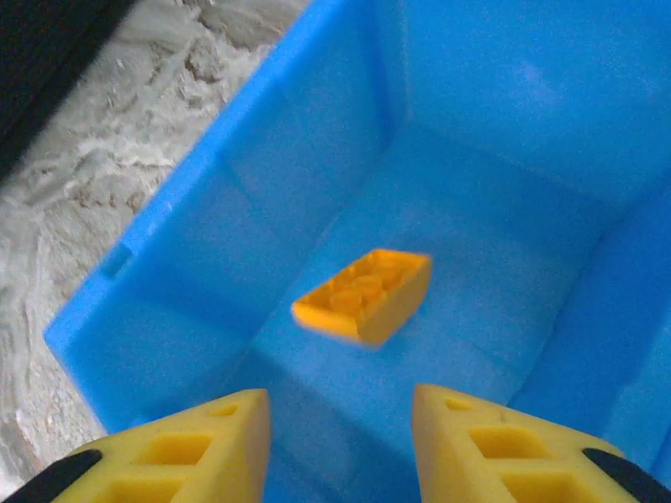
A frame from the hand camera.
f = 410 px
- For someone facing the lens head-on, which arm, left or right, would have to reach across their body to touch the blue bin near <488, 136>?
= right
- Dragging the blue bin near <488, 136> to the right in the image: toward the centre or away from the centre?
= away from the centre
